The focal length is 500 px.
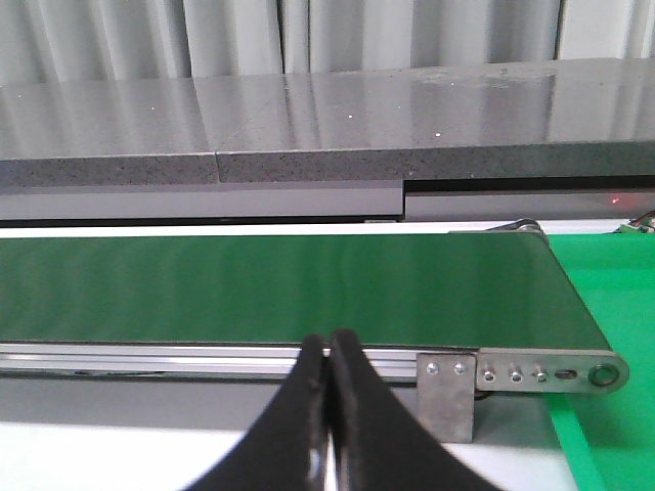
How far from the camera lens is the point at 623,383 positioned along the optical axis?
0.283 metres

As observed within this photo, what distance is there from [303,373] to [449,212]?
0.548 m

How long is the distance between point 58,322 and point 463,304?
0.278 metres

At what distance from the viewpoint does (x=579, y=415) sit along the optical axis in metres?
0.328

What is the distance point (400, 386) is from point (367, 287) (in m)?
0.073

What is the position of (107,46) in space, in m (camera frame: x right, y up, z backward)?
(-0.572, 0.483, -1.295)

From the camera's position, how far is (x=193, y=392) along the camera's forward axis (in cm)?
38.5

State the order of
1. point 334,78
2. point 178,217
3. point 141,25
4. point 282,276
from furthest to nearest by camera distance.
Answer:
point 141,25, point 334,78, point 178,217, point 282,276

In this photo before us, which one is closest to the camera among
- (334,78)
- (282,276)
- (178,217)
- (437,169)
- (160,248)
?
(282,276)

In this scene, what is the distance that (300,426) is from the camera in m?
0.077

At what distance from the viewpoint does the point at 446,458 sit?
6.7 cm

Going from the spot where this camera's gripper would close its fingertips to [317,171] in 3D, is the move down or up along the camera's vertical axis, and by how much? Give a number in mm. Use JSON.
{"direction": "up", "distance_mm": 108}

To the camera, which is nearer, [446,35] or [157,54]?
[446,35]

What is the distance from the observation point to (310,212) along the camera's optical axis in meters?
0.639

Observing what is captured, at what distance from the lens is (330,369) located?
9.5 centimetres

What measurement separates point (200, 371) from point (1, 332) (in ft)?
0.469

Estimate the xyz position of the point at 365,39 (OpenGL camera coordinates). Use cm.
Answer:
(8.1, 46.3, -119.2)

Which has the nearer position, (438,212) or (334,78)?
(438,212)

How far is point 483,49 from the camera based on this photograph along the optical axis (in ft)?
3.784

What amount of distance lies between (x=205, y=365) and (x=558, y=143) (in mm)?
440

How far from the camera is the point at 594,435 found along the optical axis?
1.027 ft

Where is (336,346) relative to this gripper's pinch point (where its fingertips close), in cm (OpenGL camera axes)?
(0.0, 0.9, 1.3)

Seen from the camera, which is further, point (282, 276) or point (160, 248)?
point (160, 248)

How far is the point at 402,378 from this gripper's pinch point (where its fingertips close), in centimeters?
21.0

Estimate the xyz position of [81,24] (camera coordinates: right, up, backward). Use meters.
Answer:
(-0.646, 0.545, -1.305)

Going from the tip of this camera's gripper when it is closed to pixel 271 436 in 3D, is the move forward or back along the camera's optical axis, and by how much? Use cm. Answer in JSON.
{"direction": "back", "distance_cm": 4.3}

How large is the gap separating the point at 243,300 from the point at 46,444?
165mm
